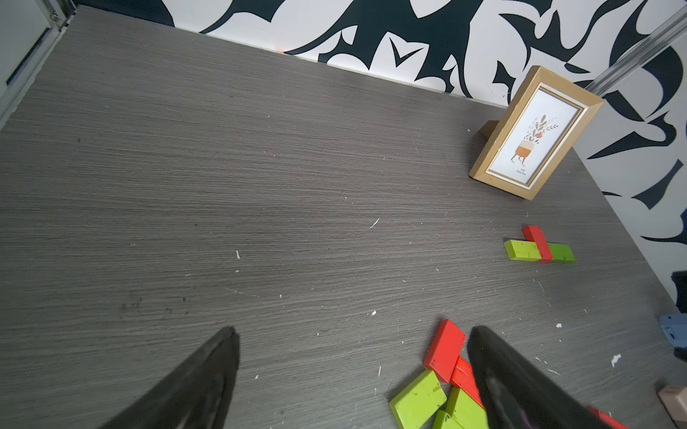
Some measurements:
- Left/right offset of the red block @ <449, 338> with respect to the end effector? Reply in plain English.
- The arm's lateral step to align the jaws with the red block @ <449, 338> is 12.4 cm to the right.
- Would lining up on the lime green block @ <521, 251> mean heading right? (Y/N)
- Y
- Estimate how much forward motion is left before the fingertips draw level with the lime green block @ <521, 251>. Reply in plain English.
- The fingertips would draw level with the lime green block @ <521, 251> after a forward move of 26.9 cm.
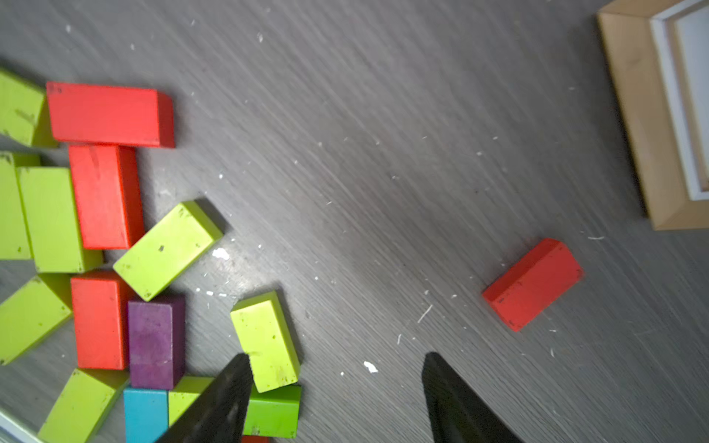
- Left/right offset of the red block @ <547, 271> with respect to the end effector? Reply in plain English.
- The arm's lateral step to align the jaws with the red block @ <547, 271> is 13.9 cm to the right.
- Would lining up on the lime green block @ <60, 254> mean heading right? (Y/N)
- N
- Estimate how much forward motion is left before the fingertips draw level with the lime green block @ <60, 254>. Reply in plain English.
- The fingertips would draw level with the lime green block @ <60, 254> after a forward move of 6.7 cm.
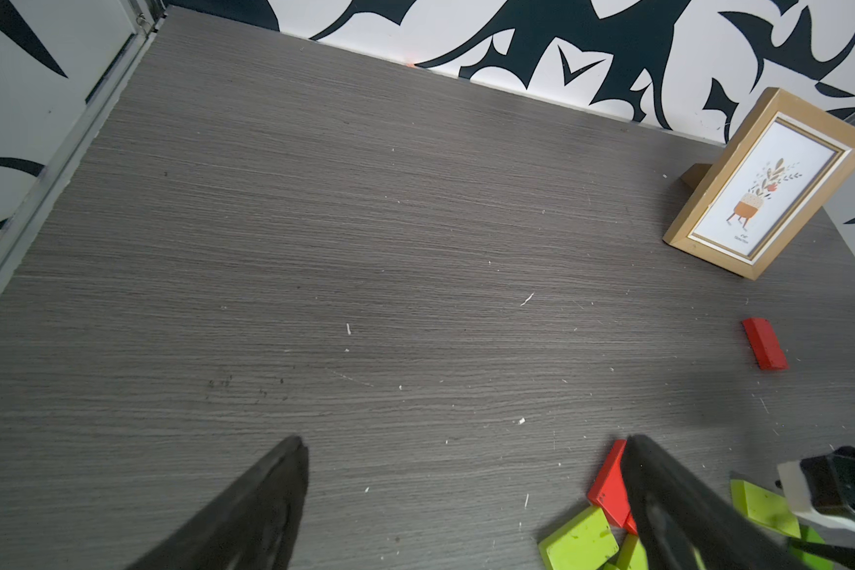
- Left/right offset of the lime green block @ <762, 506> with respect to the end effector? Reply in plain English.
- The arm's lateral step to align the jaws with the lime green block @ <762, 506> is 28.8 cm to the right.
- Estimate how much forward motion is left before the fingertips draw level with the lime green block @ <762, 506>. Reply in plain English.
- The fingertips would draw level with the lime green block @ <762, 506> after a forward move of 12.1 cm.
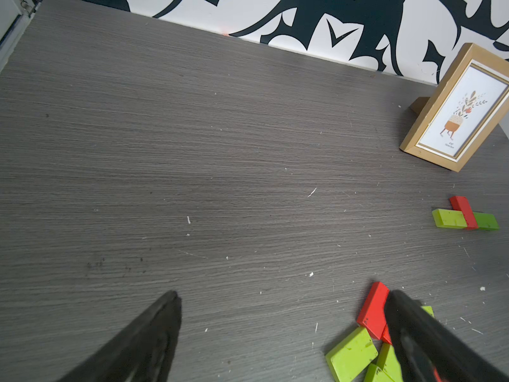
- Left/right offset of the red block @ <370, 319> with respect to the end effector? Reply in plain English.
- The arm's lateral step to align the jaws with the red block @ <370, 319> is 11.6 cm to the right.
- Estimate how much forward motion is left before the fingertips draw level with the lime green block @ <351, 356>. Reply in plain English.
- The fingertips would draw level with the lime green block @ <351, 356> after a forward move of 7.5 cm.
